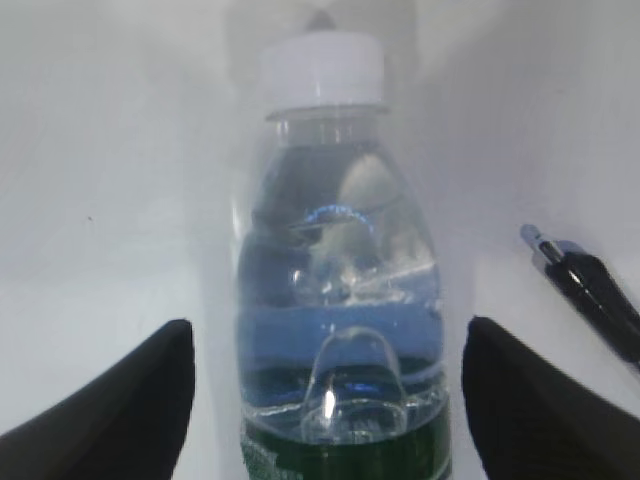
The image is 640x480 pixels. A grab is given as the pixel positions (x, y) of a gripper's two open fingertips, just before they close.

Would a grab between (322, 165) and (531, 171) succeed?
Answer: No

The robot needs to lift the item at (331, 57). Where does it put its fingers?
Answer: [[315, 15], [322, 157]]

